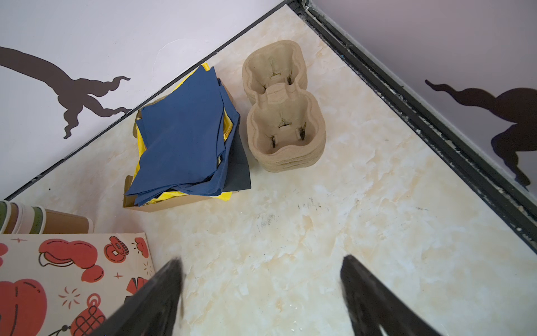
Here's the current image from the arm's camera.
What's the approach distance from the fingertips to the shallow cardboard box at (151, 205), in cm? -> Something like 20.5 cm.
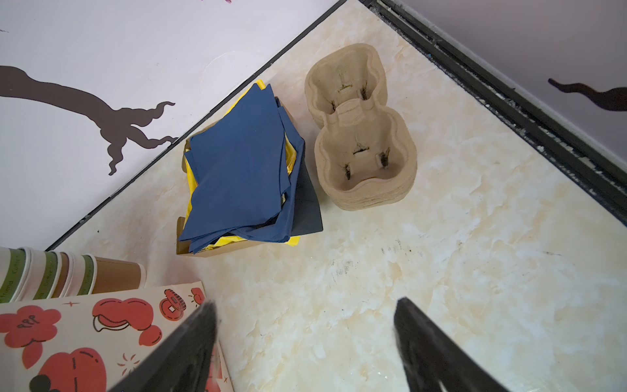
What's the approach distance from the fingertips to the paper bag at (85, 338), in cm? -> Something like 6.6 cm.
